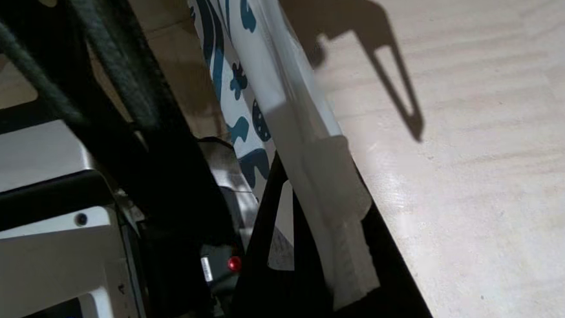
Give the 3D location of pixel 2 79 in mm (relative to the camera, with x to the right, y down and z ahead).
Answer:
(-268, -77, 391)

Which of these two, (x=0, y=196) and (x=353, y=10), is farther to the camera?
(x=0, y=196)

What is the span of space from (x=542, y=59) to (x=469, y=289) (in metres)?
0.126

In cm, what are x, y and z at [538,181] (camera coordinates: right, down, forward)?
(13.0, 1.1, 21.2)

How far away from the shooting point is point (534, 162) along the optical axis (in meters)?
0.214

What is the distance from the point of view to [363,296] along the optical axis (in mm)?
72

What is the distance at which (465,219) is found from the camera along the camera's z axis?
211mm

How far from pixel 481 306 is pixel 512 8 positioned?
0.516 feet

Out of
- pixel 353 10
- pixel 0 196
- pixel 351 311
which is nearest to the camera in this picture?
pixel 351 311

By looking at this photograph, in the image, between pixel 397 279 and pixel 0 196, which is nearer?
pixel 397 279

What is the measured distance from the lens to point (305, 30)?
0.764ft

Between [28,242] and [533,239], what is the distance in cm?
27.2

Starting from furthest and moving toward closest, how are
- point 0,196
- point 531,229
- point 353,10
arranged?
point 0,196 → point 353,10 → point 531,229

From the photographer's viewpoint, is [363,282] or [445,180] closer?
[363,282]

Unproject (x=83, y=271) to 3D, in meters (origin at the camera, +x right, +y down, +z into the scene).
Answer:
(-0.141, 0.079, 0.291)

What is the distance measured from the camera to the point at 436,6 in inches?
8.97

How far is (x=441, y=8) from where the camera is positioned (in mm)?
227

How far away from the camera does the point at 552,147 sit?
214mm

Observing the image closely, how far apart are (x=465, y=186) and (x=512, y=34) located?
8.7 cm

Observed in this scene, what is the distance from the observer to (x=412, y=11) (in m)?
0.228

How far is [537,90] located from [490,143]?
0.038 meters

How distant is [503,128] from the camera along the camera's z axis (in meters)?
0.217
